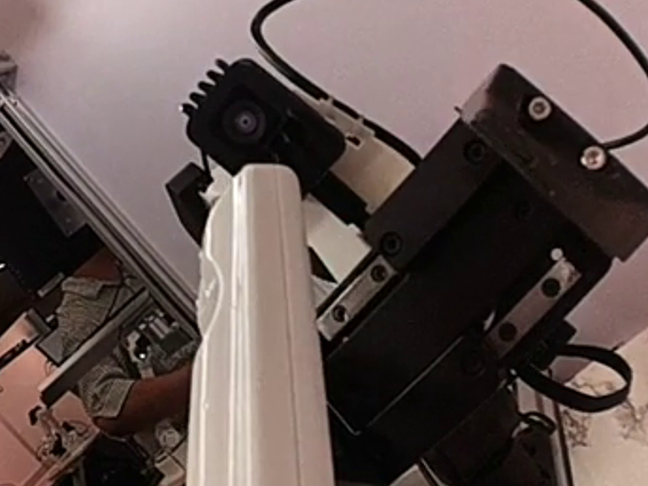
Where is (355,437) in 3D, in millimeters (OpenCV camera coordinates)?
(11, 63, 206)

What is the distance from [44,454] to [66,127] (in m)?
3.435

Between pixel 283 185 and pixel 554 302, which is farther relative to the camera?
pixel 554 302

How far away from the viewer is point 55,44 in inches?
28.51

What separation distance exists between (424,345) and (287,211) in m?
0.091

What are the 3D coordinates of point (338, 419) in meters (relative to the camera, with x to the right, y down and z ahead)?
(0.005, 0.058, 0.209)

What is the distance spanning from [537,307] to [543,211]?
1.20 inches

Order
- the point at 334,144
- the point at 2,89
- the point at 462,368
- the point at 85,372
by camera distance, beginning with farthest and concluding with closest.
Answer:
the point at 85,372 → the point at 2,89 → the point at 334,144 → the point at 462,368

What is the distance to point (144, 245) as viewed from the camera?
786mm

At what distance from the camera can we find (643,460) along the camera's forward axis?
0.480 meters

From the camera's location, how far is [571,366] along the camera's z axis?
0.698 m

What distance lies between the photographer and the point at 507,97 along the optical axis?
17.3 cm

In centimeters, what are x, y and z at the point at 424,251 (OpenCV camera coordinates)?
(3.2, 0.3, 20.7)

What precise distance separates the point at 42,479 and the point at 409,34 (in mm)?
3578

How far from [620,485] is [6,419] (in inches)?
153.03

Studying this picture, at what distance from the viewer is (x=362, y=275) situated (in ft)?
0.713

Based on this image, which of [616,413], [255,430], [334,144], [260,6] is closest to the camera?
[255,430]

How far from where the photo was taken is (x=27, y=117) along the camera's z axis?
0.754m

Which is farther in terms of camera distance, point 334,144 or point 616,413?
point 616,413

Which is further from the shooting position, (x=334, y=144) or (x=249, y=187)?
(x=334, y=144)

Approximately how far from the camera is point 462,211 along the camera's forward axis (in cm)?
20.5

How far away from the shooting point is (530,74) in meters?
0.640

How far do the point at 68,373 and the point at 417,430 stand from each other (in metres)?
0.867
